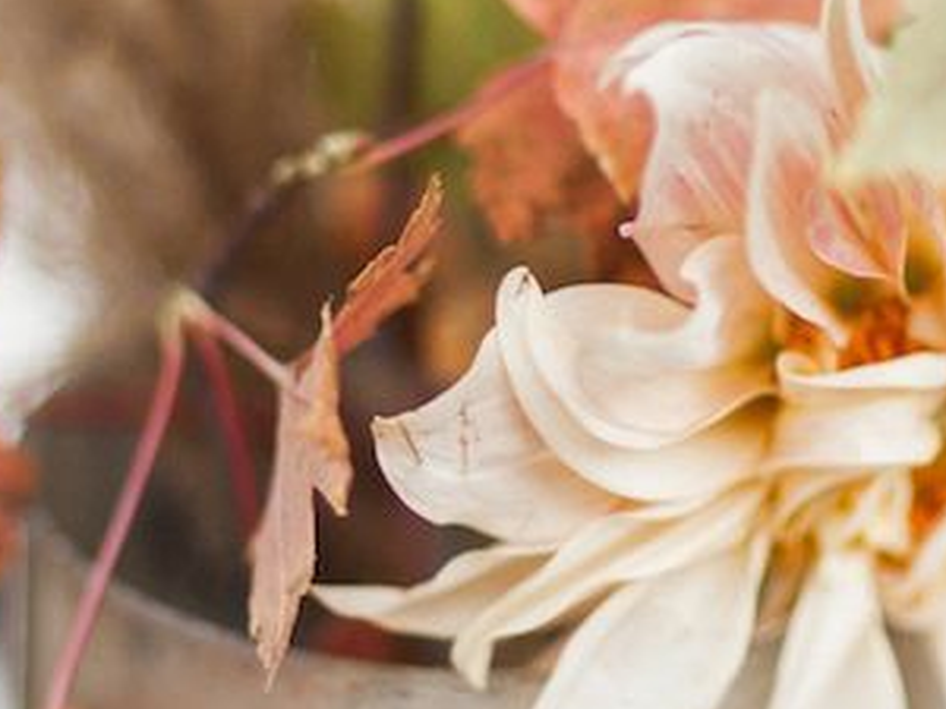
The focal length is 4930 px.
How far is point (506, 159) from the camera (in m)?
0.517
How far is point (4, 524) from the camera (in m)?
0.552
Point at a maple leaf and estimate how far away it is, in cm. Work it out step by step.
Pixel: (326, 430)
Edge pixels: (263, 663), (433, 184)
Apparent size = √((433 − 263)² + (663 − 184)²) = 508 px
Real size ≈ 4.9 cm
Depth = focal length × real size / apparent size = 4930 × 4.9 / 508 = 47.6 cm
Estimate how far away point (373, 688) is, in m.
0.528
